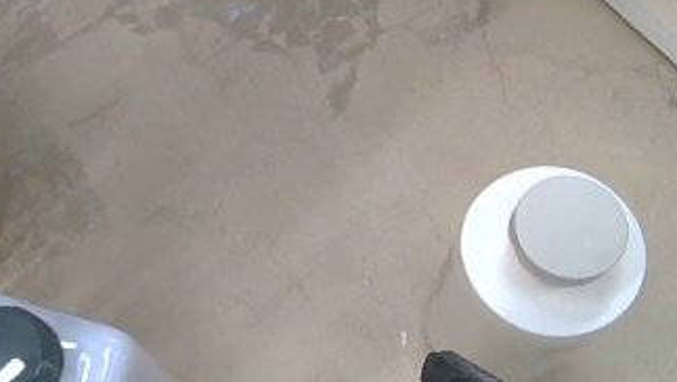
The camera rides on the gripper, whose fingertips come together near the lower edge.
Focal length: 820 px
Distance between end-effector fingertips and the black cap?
Looks like 137 millimeters.
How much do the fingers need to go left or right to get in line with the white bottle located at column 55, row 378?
Close to 48 millimeters to the left.
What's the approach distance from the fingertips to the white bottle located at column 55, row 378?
70 millimeters from the fingertips.
